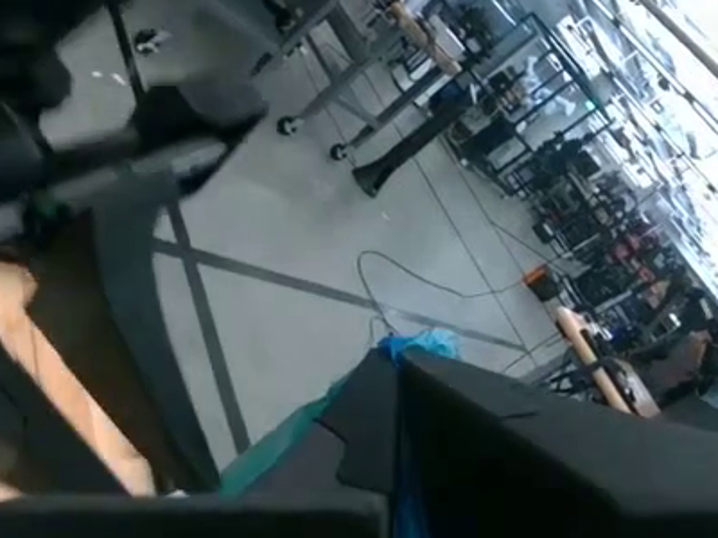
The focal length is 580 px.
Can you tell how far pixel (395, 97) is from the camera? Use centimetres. The range from the camera to pixel (395, 97) is 420.5 cm.
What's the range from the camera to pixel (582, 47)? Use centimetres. In camera coordinates, pixel (582, 47) has a depth of 515.5 cm.
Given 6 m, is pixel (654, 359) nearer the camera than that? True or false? True.
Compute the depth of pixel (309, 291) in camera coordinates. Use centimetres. The distance from the camera to pixel (309, 291) is 267.1 cm.
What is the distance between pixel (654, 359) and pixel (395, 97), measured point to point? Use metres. Pixel (654, 359) and pixel (395, 97) are 2.455 m apart.
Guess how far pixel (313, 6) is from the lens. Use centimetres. Measured from the camera, pixel (313, 6) is 319.1 cm away.
